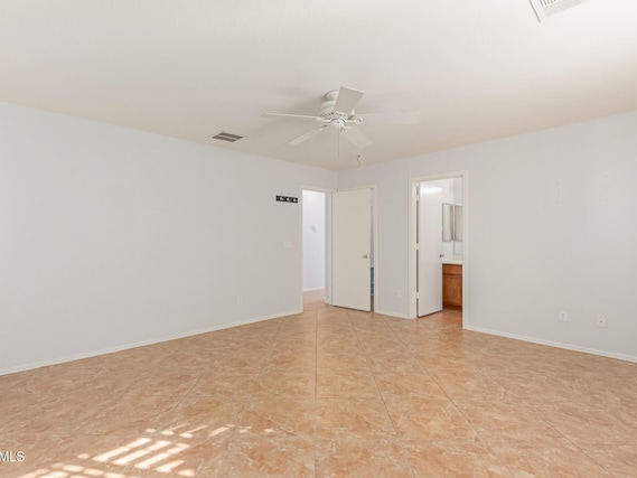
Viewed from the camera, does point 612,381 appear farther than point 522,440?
Yes

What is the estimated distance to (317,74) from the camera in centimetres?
256

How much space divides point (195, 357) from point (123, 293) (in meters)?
1.15

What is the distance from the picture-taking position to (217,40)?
2.14 m

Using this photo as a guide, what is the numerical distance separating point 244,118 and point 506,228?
3515 millimetres

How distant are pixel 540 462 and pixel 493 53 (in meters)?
2.59

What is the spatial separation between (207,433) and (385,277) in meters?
3.96

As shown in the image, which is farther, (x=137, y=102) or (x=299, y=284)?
(x=299, y=284)

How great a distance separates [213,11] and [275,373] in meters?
2.87

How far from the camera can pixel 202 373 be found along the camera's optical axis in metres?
3.09

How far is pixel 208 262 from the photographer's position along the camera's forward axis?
4.49 meters

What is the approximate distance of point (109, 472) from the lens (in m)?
1.75

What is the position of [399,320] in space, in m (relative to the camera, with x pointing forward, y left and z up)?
(5.17, -1.23, -1.26)

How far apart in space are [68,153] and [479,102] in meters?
4.15

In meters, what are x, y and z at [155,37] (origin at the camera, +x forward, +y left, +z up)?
(2.09, 1.05, 1.30)

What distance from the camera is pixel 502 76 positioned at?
271 centimetres

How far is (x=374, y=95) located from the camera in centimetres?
296

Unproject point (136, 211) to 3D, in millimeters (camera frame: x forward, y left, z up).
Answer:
(3837, 2170, 330)

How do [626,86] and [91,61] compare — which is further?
[626,86]

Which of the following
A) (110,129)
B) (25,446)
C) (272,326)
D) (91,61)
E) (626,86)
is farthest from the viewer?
(272,326)

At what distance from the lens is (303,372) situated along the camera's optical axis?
3.15 meters

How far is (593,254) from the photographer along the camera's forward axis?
378cm

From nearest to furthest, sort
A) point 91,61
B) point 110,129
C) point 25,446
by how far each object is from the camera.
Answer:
point 25,446
point 91,61
point 110,129
